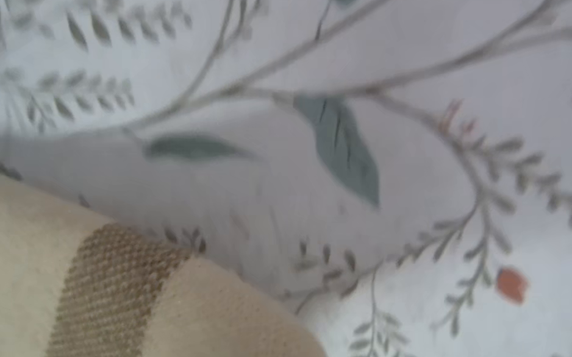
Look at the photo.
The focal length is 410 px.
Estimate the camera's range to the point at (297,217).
13.0 centimeters, roughly.
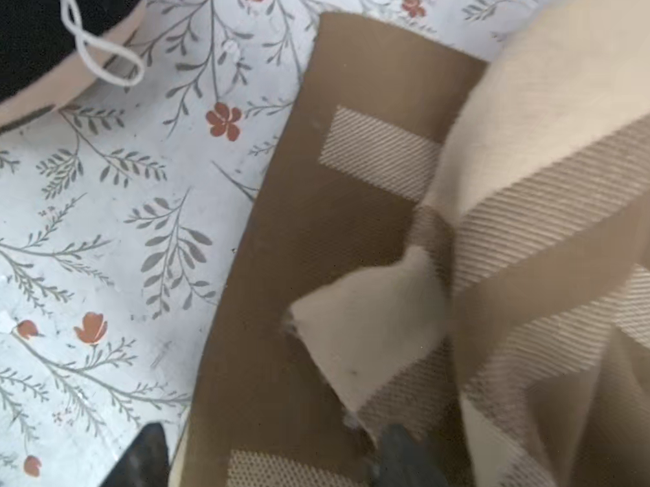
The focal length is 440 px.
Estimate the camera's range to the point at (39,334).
16.7 centimeters, roughly.
